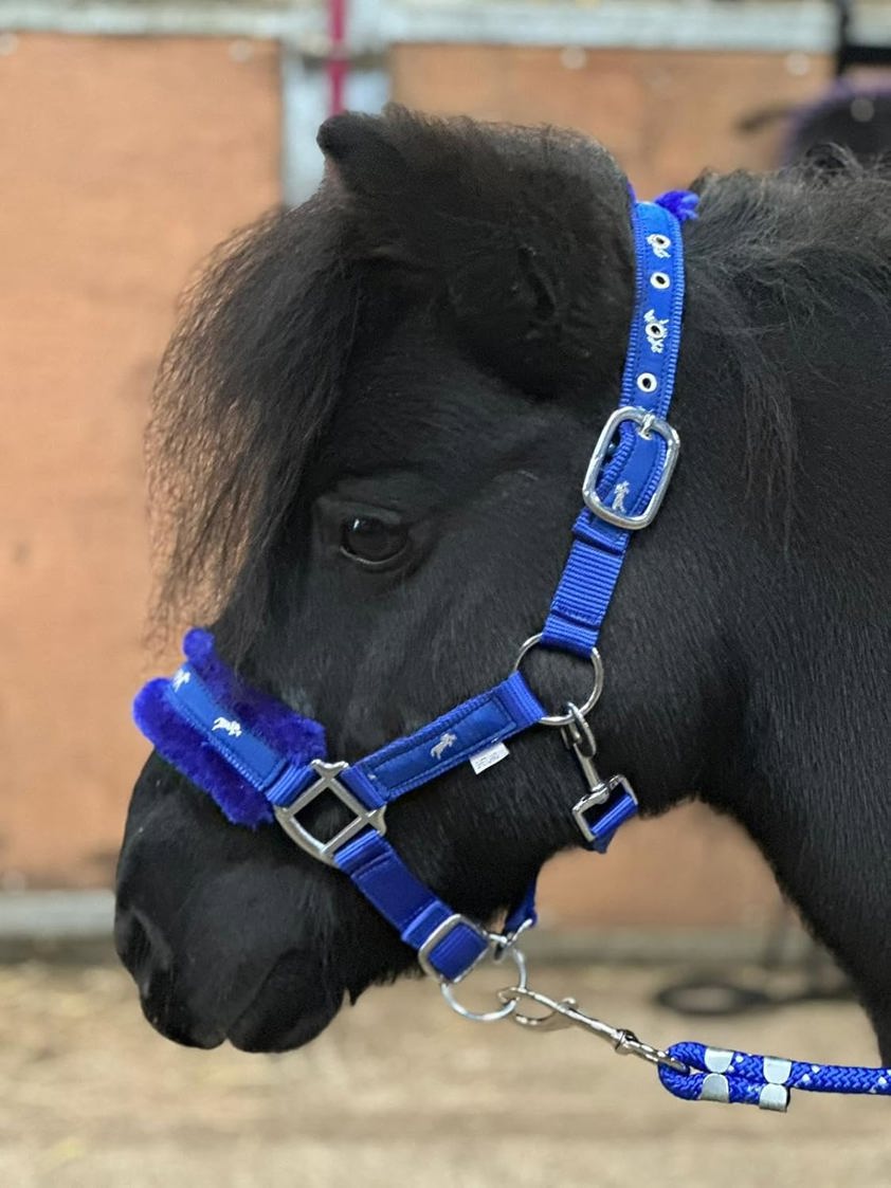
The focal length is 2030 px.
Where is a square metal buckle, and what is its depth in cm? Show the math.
Location: (600, 457)
Edge pixels: (613, 523), (647, 409)
Apparent size = √((647 − 613)² + (523 − 409)²) = 119 px
Actual size ≈ 4.8 cm
Depth = focal length × actual size ÷ apparent size = 2030 × 4.8 ÷ 119 = 81.9 cm
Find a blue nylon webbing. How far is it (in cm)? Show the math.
Location: (631, 444)
Edge pixels: (578, 651), (674, 216)
Apparent size = √((674 − 578)² + (651 − 216)²) = 445 px
Actual size ≈ 18.2 cm
Depth = focal length × actual size ÷ apparent size = 2030 × 18.2 ÷ 445 = 83.0 cm
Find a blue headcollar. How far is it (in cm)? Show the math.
Location: (473, 732)
Edge pixels: (307, 851), (693, 197)
Apparent size = √((693 − 307)² + (851 − 197)²) = 759 px
Actual size ≈ 31.8 cm
Depth = focal length × actual size ÷ apparent size = 2030 × 31.8 ÷ 759 = 85.1 cm
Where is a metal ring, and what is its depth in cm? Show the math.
Location: (591, 696)
Edge pixels: (523, 644), (592, 708)
Apparent size = √((592 − 523)² + (708 − 644)²) = 94 px
Actual size ≈ 3.8 cm
Depth = focal length × actual size ÷ apparent size = 2030 × 3.8 ÷ 94 = 82.1 cm
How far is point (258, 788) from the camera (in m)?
0.858
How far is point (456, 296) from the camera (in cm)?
82.6
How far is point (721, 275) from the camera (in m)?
0.868
